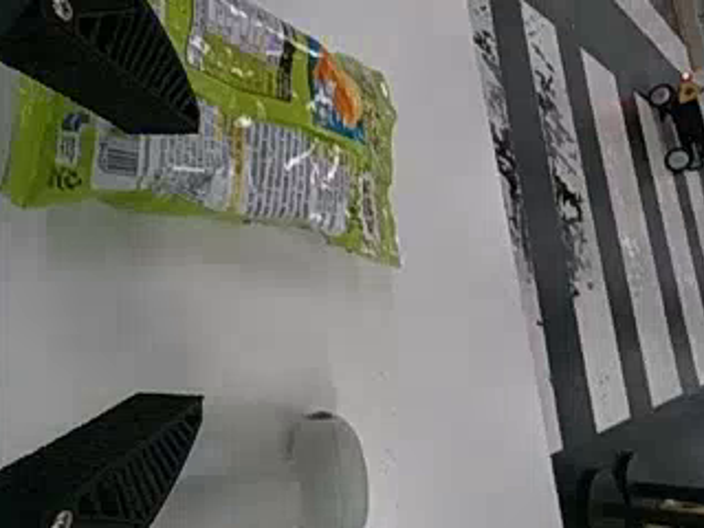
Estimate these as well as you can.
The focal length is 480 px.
Does pixel <658, 254> fall at a range of less than 2 meters from the camera? no
Give an estimate of the distance between pixel <636, 124> and pixel <606, 58>. I need it in m. Tell me briefly. I get 0.55 meters.
Where in the image can you see the bag? <280, 166>
